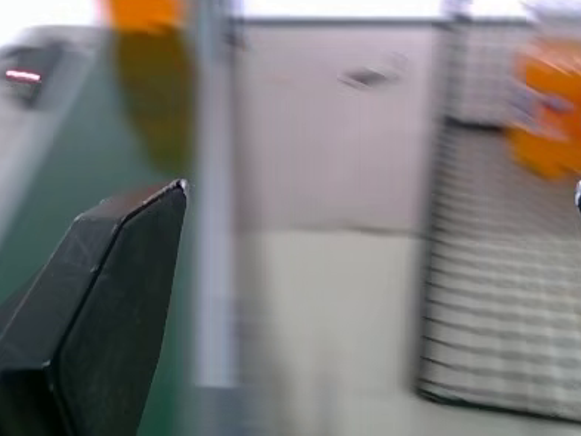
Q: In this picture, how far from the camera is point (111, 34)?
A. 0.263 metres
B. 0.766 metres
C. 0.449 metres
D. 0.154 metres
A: C. 0.449 metres
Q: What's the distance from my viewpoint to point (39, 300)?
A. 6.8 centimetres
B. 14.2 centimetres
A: A. 6.8 centimetres
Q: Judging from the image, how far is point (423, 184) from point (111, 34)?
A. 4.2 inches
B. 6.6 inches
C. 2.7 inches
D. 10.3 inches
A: D. 10.3 inches
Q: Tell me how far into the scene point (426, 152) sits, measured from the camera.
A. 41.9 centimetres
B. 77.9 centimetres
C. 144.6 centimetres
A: A. 41.9 centimetres
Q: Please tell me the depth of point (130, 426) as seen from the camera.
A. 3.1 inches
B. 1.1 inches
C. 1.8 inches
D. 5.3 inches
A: A. 3.1 inches
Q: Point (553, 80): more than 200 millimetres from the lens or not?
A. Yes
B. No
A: A. Yes
